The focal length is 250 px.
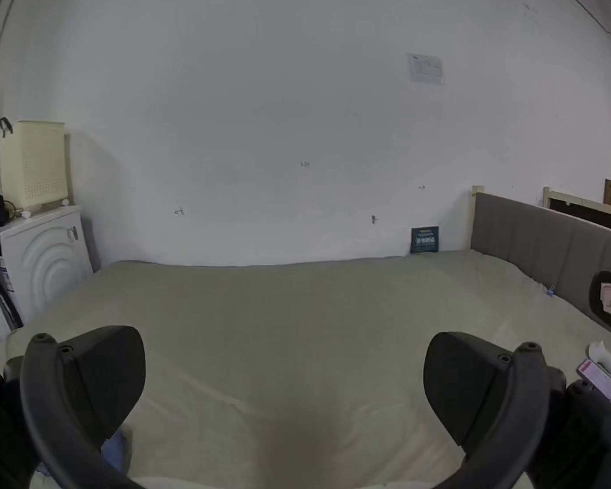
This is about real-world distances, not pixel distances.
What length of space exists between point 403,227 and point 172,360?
1.161 m

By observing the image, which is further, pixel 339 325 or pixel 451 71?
pixel 451 71

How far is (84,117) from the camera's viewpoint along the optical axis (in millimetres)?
920

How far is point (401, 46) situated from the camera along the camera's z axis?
0.939 metres

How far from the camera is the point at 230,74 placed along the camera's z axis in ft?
3.116

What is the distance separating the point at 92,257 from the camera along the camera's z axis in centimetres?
118.3

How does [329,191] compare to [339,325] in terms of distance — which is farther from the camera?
[329,191]

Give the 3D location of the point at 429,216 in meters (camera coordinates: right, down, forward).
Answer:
(0.665, -0.133, 1.236)

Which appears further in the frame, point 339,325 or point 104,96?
point 104,96

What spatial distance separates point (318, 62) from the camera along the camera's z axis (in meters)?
0.958

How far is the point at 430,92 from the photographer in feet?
3.365

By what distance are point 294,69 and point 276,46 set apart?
0.149m

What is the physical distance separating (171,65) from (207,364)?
1.301m

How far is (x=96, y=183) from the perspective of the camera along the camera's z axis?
105.3 cm

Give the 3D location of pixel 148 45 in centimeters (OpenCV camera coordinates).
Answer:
(-82.0, -102.3, 84.2)

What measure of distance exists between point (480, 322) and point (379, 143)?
88.3 centimetres

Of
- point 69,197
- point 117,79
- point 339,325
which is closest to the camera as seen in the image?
point 339,325

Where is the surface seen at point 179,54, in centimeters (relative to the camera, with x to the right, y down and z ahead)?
(-62.0, -93.3, 88.4)

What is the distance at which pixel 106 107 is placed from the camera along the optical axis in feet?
3.038

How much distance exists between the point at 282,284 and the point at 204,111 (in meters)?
0.871

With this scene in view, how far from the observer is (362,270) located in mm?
1083

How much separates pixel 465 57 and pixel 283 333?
5.354 ft

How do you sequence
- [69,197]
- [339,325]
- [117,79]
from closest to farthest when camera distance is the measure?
[339,325], [117,79], [69,197]
